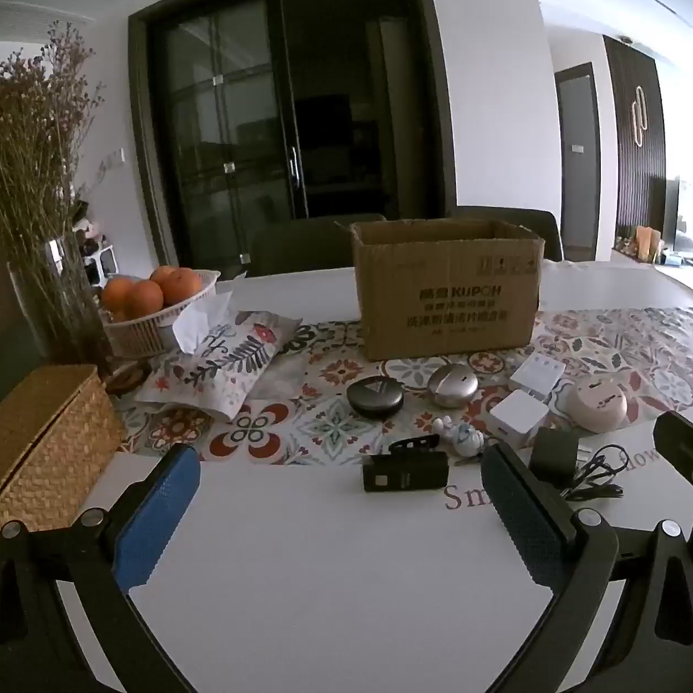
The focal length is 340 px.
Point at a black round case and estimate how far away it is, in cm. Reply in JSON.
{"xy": [375, 396], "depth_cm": 33.8}
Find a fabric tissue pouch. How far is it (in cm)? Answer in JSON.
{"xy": [222, 359], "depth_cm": 36.9}
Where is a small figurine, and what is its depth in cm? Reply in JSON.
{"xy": [461, 435], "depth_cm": 27.9}
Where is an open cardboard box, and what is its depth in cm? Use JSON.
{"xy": [447, 290], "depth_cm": 37.5}
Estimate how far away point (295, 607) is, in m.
0.18
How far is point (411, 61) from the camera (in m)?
1.28
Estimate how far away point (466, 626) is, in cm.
15.7
